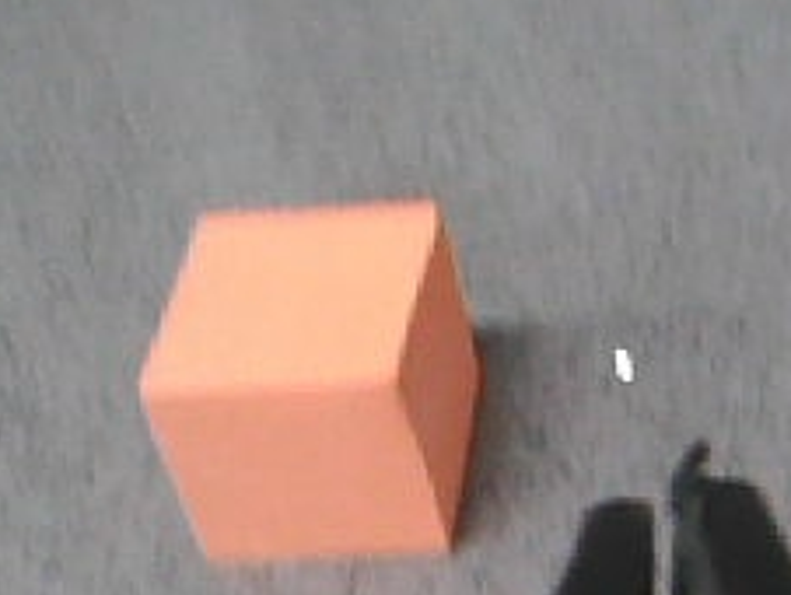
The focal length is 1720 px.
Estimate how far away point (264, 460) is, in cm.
39.6
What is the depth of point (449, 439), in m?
0.42
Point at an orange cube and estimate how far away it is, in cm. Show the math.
Pixel: (309, 379)
Edge pixels: (301, 210), (318, 553)
Apparent size = √((318 - 301)² + (553 - 210)²) = 343 px
Actual size ≈ 8.3 cm
Distance from the camera = focal length × actual size / apparent size = 1720 × 8.3 / 343 = 41.6 cm
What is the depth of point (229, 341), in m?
0.39
